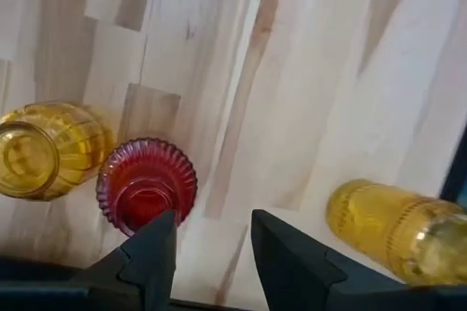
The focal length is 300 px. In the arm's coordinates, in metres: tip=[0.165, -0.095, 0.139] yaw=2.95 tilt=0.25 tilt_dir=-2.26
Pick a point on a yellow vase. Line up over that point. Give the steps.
Yellow vase: at (40, 150)
Where the gripper would land: (181, 169)
Offset right in the picture ≈ -0.078 m
Offset up in the picture ≈ 0.025 m
Picture right, in the arm's axes = (cos(yaw), sin(yaw)) = (cos(2.95), sin(2.95)) = (-0.982, 0.190)
Picture up, in the arm's axes = (-sin(yaw), cos(yaw)) = (-0.190, -0.982)
Move = offset right · picture right + offset up · picture up = -0.078 · (-0.982, 0.190) + 0.025 · (-0.190, -0.982) = (0.072, -0.039) m
New position = tip + move = (0.165, -0.095) + (0.072, -0.039) = (0.237, -0.134) m
Length of the move = √(0.072² + (-0.039)²) = 0.082 m
Lined up before the move (within 0.02 m)? 0.082 ≥ 0.02, so no
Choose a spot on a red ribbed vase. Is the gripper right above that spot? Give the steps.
Red ribbed vase: at (147, 182)
Where the gripper would land: (181, 169)
Offset right in the picture ≈ -0.026 m
Offset up in the picture ≈ 0.010 m (measured parallel to the ground, though from here the point appears below the landing spot)
Picture right, in the arm's axes = (cos(yaw), sin(yaw)) = (cos(2.95), sin(2.95)) = (-0.982, 0.190)
Picture up, in the arm's axes = (-sin(yaw), cos(yaw)) = (-0.190, -0.982)
Move = offset right · picture right + offset up · picture up = -0.026 · (-0.982, 0.190) + 0.010 · (-0.190, -0.982) = (0.024, -0.015) m
New position = tip + move = (0.165, -0.095) + (0.024, -0.015) = (0.189, -0.110) m
Length of the move = √(0.024² + (-0.015)²) = 0.028 m
Lined up (within 0.02 m)? 0.028 ≥ 0.02, so no
